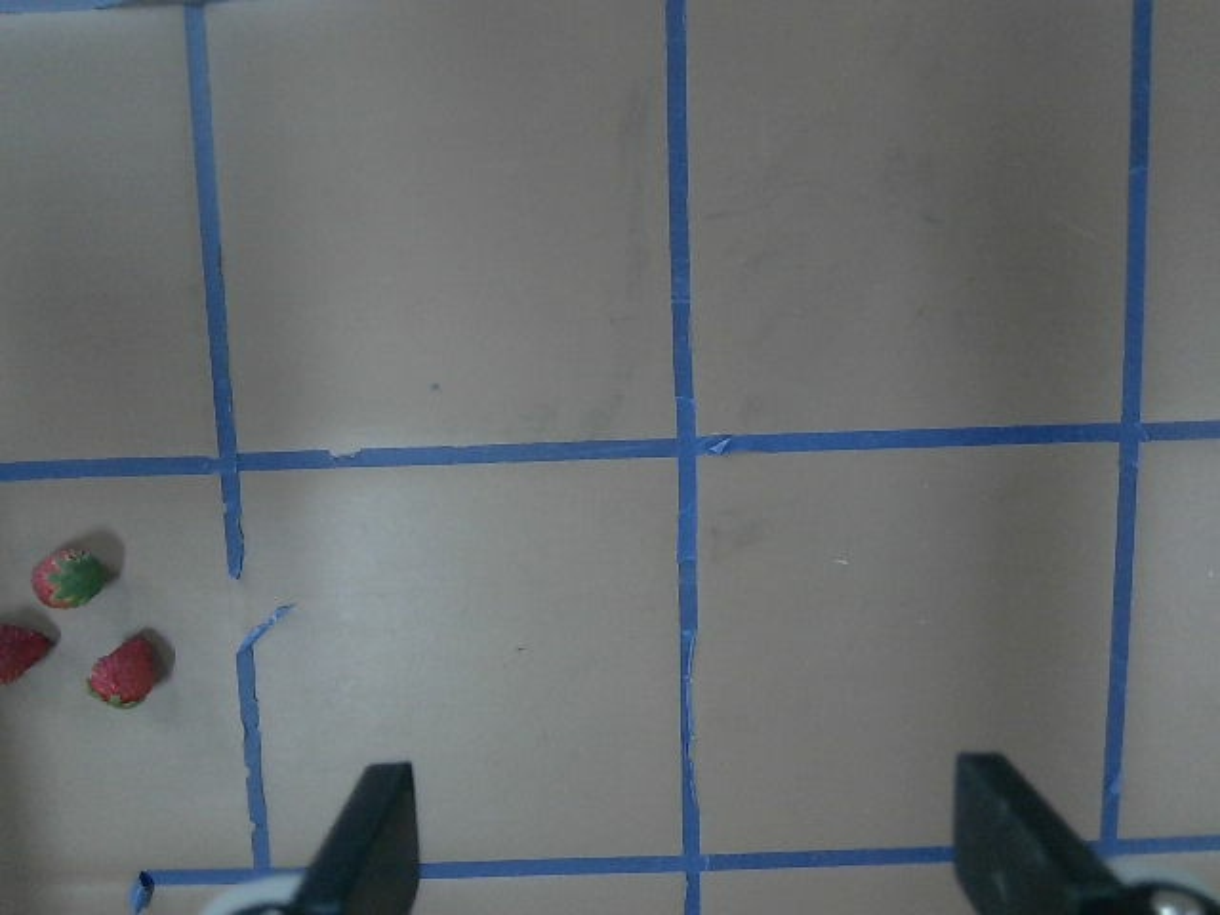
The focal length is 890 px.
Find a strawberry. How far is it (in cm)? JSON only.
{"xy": [124, 675], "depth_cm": 46.0}
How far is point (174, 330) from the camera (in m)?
0.463
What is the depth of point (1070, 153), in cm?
45.2
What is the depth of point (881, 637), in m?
0.484
